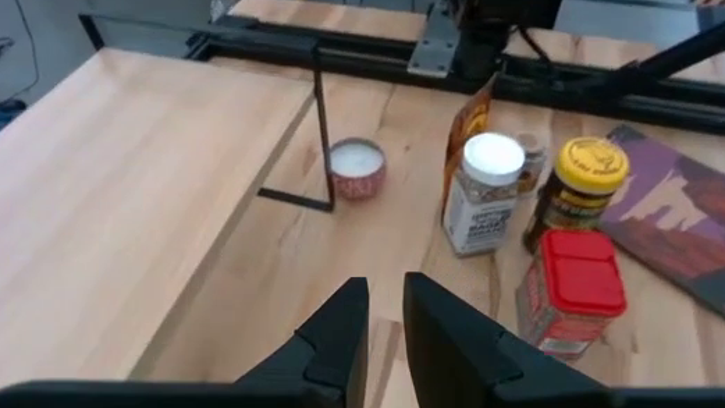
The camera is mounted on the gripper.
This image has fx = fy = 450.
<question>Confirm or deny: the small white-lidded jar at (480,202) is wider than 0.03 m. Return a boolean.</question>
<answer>True</answer>
